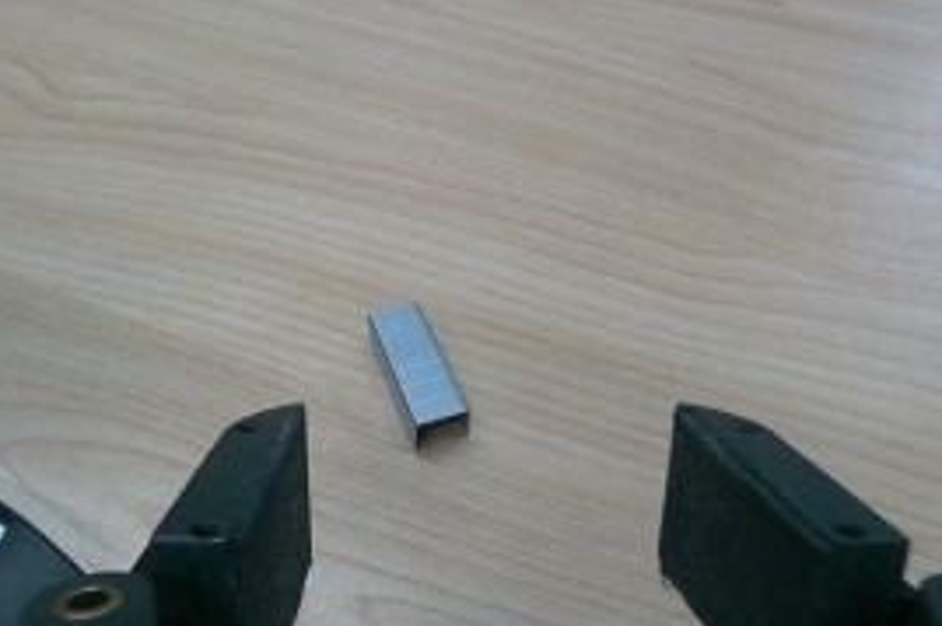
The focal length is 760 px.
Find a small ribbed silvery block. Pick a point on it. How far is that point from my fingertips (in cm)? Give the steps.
Where the fingertips would meet: at (482, 456), depth ≈ 11.2 cm
Small ribbed silvery block: at (421, 379), depth ≈ 16.9 cm
Ahead = object depth - fingertip depth = 16.9 - 11.2 = 5.7 cm
Right of the fingertips ≈ -0.9 cm
Down from the fingertips ≈ -1.4 cm
Distance = √(ahead² + right² + down²) = √(5.7² + (-0.9)² + (-1.4)²) = 5.9 cm
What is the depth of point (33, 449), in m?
0.168
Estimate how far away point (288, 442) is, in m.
0.090
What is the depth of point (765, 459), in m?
0.084
